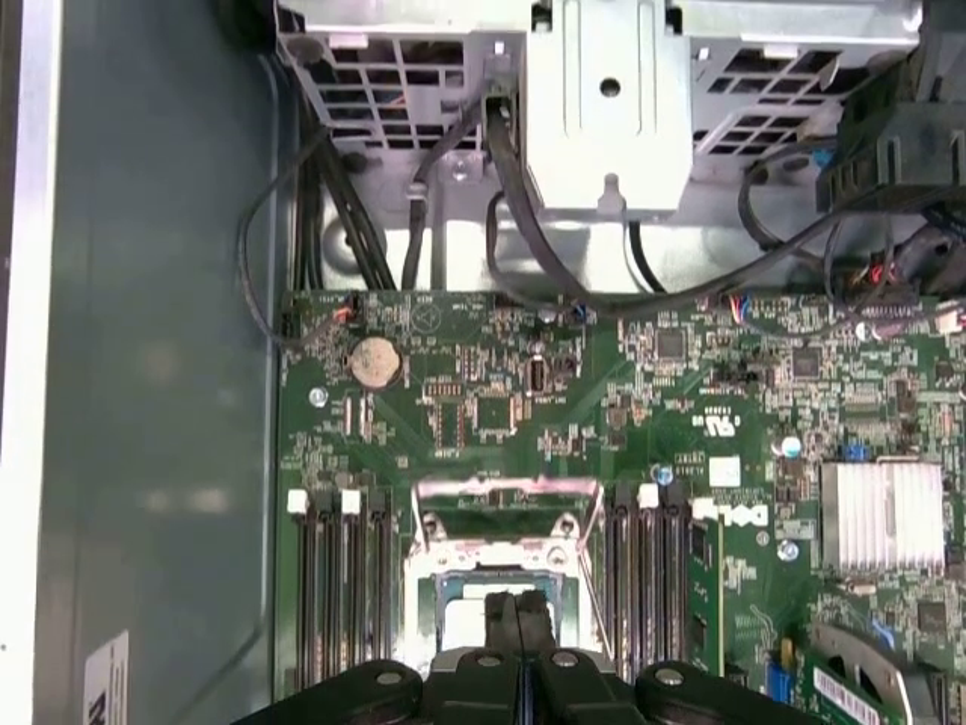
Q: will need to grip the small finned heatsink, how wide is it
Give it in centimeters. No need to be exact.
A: About 5 cm, judging by the image.
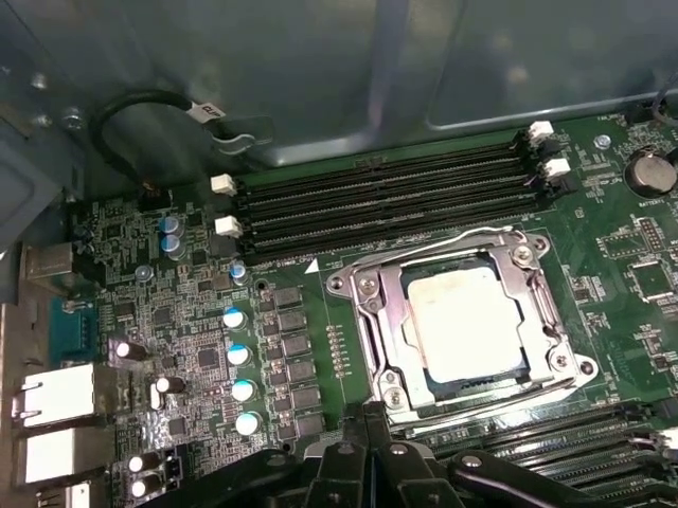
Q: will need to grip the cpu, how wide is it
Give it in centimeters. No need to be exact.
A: About 5 cm, judging by the image.
